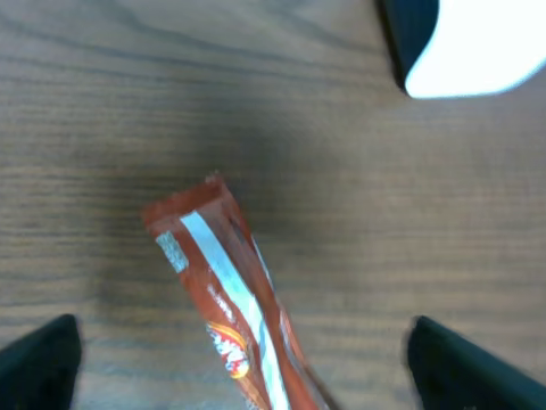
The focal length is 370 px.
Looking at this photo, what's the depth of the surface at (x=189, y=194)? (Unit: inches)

7.1 inches.

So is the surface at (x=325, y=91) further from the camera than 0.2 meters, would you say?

Yes.

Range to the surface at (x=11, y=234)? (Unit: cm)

17.6 centimeters.

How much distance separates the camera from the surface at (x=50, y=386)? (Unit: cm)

7.9 centimeters.

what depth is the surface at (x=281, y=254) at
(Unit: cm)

20.4 centimeters.

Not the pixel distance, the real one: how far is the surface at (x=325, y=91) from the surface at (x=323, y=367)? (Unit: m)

0.162 meters.

